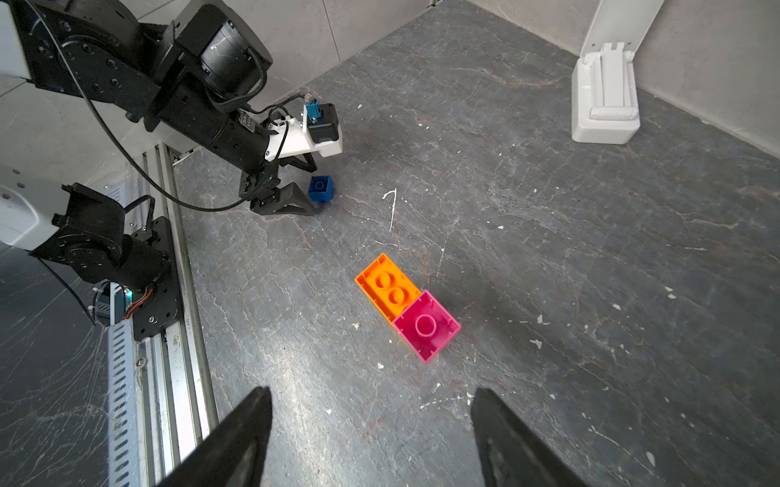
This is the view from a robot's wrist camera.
fingertip distance (the pink square brick located at (x=426, y=325)):
8.9 cm
TCP approach offset of the orange brick located at (x=386, y=285):
11.6 cm
fingertip-to-orange brick located at (x=386, y=285) lateral offset:
right by 0.6 cm
